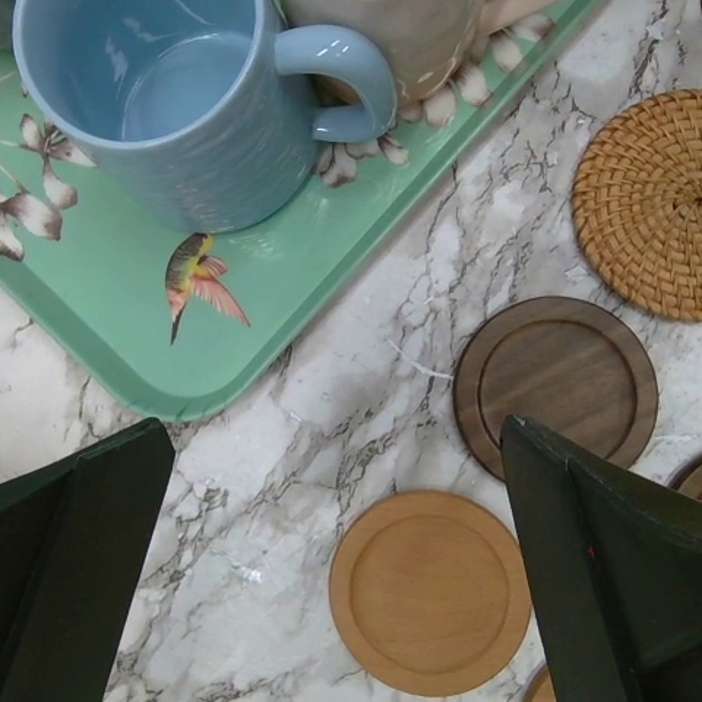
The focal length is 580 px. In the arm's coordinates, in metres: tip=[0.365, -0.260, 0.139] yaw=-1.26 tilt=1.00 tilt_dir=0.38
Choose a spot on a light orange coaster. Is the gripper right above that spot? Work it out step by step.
Light orange coaster: at (430, 591)
Going straight down, the gripper lands at: (373, 430)
Offset right in the picture ≈ 0.025 m
Offset up in the picture ≈ -0.072 m
Picture right, in the arm's axes = (cos(yaw), sin(yaw)) = (cos(-1.26), sin(-1.26)) = (0.306, -0.952)
Picture up, in the arm's axes = (-sin(yaw), cos(yaw)) = (0.952, 0.306)
Move = offset right × picture right + offset up × picture up = 0.025 × (0.306, -0.952) + (-0.072) × (0.952, 0.306) = (-0.061, -0.046) m
Goal = tip + move = (0.365, -0.260) + (-0.061, -0.046) = (0.304, -0.306) m
Distance to move = √((-0.061)² + (-0.046)²) = 0.076 m
Lined up (within 0.02 m)? 0.076 ≥ 0.02, so no
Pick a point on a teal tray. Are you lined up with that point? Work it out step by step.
Teal tray: at (95, 271)
Going straight down, the gripper lands at: (373, 430)
Offset right in the picture ≈ -0.136 m
Offset up in the picture ≈ 0.078 m
Picture right, in the arm's axes = (cos(yaw), sin(yaw)) = (cos(-1.26), sin(-1.26)) = (0.306, -0.952)
Picture up, in the arm's axes = (-sin(yaw), cos(yaw)) = (0.952, 0.306)
Move = offset right × picture right + offset up × picture up = -0.136 × (0.306, -0.952) + 0.078 × (0.952, 0.306) = (0.033, 0.153) m
Goal = tip + move = (0.365, -0.260) + (0.033, 0.153) = (0.398, -0.107) m
Distance to move = √(0.033² + 0.153²) = 0.157 m
Lined up (within 0.02 m)? 0.157 ≥ 0.02, so no
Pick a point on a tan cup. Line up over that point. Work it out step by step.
Tan cup: at (423, 37)
Going straight down, the gripper lands at: (373, 430)
Offset right in the picture ≈ 0.027 m
Offset up in the picture ≈ 0.145 m
Picture right, in the arm's axes = (cos(yaw), sin(yaw)) = (cos(-1.26), sin(-1.26)) = (0.306, -0.952)
Picture up, in the arm's axes = (-sin(yaw), cos(yaw)) = (0.952, 0.306)
Move = offset right × picture right + offset up × picture up = 0.027 × (0.306, -0.952) + 0.145 × (0.952, 0.306) = (0.146, 0.019) m
Goal = tip + move = (0.365, -0.260) + (0.146, 0.019) = (0.511, -0.241) m
Distance to move = √(0.146² + 0.019²) = 0.147 m
Already lined up (within 0.02 m)? 0.147 ≥ 0.02, so no
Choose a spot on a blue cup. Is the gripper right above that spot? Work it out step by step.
Blue cup: at (186, 95)
Going straight down, the gripper lands at: (373, 430)
Offset right in the picture ≈ -0.086 m
Offset up in the picture ≈ 0.160 m
Picture right, in the arm's axes = (cos(yaw), sin(yaw)) = (cos(-1.26), sin(-1.26)) = (0.306, -0.952)
Picture up, in the arm's axes = (-sin(yaw), cos(yaw)) = (0.952, 0.306)
Move = offset right × picture right + offset up × picture up = -0.086 × (0.306, -0.952) + 0.160 × (0.952, 0.306) = (0.126, 0.131) m
Goal = tip + move = (0.365, -0.260) + (0.126, 0.131) = (0.491, -0.129) m
Distance to move = √(0.126² + 0.131²) = 0.182 m
Lined up (within 0.02 m)? 0.182 ≥ 0.02, so no
